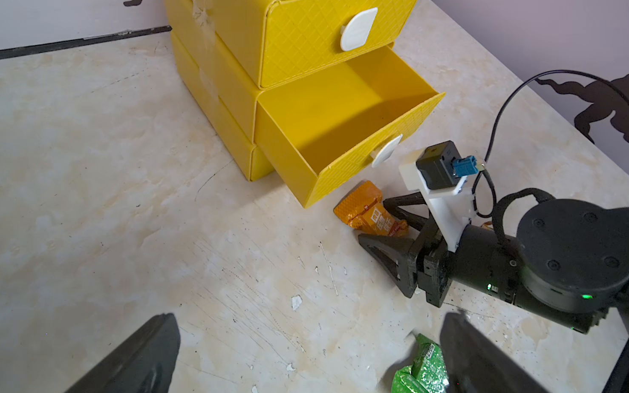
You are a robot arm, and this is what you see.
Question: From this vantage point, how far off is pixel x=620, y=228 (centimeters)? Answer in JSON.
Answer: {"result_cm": 19.5}

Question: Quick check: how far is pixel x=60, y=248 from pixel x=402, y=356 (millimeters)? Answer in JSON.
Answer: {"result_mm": 362}

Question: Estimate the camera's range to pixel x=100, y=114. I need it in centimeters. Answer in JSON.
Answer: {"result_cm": 34.7}

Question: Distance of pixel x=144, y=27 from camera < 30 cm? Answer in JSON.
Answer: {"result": false}

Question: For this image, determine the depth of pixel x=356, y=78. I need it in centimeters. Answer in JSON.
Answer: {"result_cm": 37.0}

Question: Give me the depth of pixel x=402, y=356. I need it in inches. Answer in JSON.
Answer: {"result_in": 12.7}

